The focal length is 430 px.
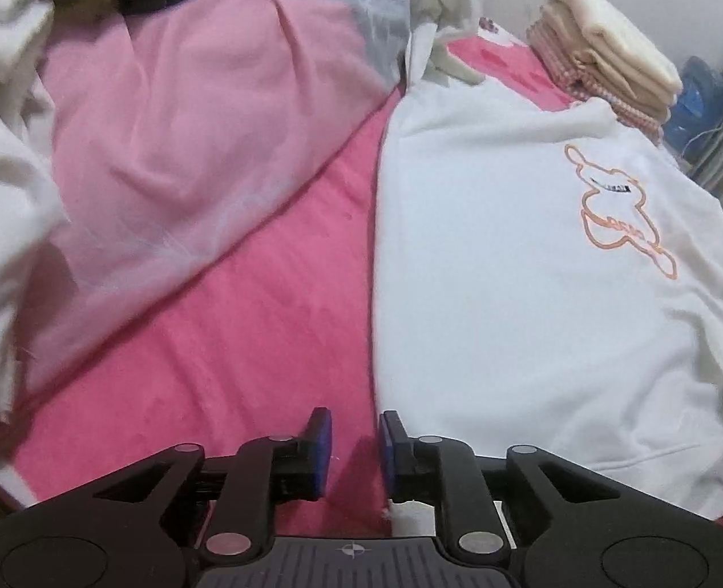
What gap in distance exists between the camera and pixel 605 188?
1.247 feet

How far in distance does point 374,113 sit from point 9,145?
0.276m

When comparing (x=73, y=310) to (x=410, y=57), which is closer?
(x=73, y=310)

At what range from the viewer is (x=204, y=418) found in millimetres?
158

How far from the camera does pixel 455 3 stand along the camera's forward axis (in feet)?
1.088

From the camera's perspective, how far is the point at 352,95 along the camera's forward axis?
27.2 cm

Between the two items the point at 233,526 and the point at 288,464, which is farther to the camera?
the point at 288,464

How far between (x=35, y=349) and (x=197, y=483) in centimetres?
10.0

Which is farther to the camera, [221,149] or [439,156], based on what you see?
[439,156]

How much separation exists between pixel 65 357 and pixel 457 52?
576mm

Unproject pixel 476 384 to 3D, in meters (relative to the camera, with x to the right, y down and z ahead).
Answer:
(0.058, 0.045, 0.207)

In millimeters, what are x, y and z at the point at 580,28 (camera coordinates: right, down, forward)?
(341, -421, 507)

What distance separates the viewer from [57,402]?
0.456 feet

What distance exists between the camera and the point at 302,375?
18.0 centimetres

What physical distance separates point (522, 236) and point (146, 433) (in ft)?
0.884

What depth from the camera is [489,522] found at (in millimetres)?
65

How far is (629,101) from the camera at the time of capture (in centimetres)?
56.8

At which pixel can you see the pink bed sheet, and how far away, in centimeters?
[251, 315], 18.9 centimeters
